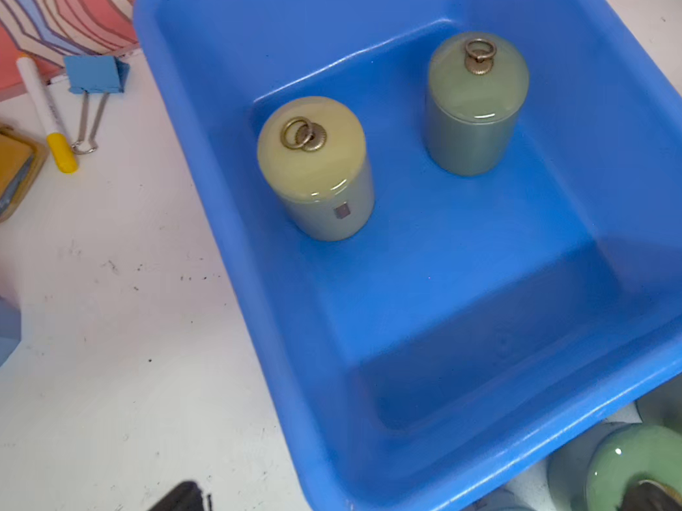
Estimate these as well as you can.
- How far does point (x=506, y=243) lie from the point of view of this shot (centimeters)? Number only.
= 37.2
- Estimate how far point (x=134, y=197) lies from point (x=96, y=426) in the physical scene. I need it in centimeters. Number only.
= 18.8
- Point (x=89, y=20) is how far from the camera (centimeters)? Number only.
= 49.6
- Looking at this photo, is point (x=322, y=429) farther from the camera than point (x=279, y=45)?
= No
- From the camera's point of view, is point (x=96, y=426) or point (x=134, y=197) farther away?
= point (x=134, y=197)
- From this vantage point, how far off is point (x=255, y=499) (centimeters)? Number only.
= 34.5
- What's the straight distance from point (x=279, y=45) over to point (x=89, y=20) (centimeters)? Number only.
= 21.9
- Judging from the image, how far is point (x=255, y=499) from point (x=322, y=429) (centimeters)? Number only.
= 14.4
